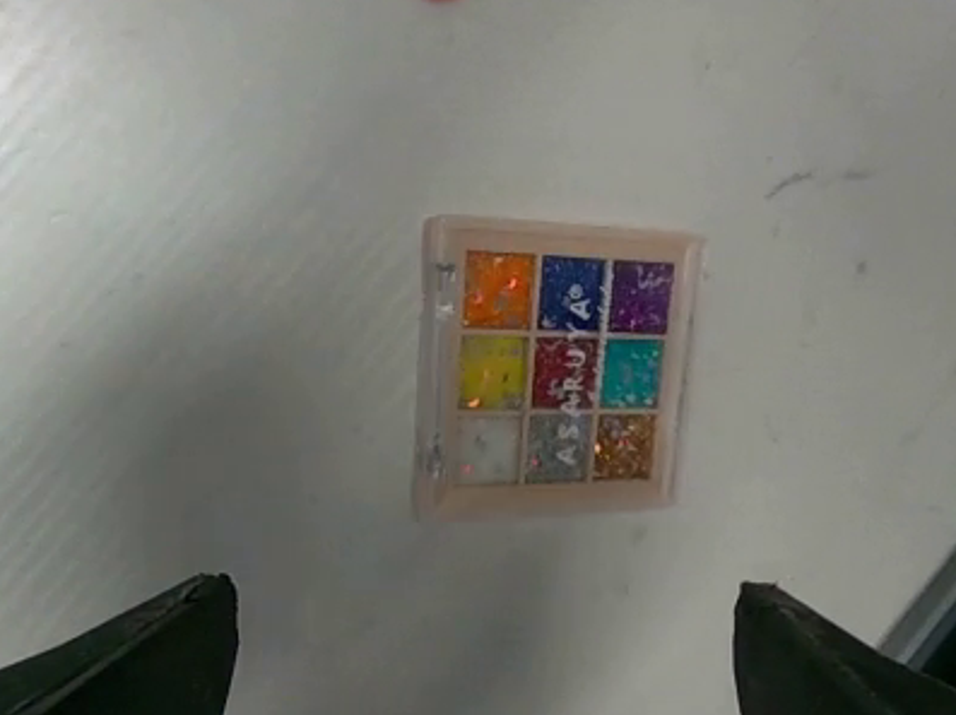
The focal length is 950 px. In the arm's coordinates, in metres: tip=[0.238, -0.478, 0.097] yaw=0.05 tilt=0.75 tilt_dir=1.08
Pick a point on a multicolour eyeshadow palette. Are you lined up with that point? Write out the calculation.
Multicolour eyeshadow palette: pixel (552, 364)
Where the gripper would land, going straight down: (340, 483)
Gap right in the image: about 0.054 m
Gap up in the image: about 0.025 m
Image right, in the arm's axes = (cos(yaw), sin(yaw)) = (cos(0.05), sin(0.05)) = (0.999, 0.050)
Image up, in the arm's axes = (-sin(yaw), cos(yaw)) = (-0.050, 0.999)
Move = gap right * image right + gap up * image up = 0.054 * (0.999, 0.050) + 0.025 * (-0.050, 0.999) = (0.053, 0.028) m
New position = tip + move = (0.238, -0.478) + (0.053, 0.028) = (0.291, -0.450) m
Length of the move = sqrt(0.053^2 + 0.028^2) = 0.060 m
Lined up (within 0.02 m)? 0.060 >= 0.02, so no
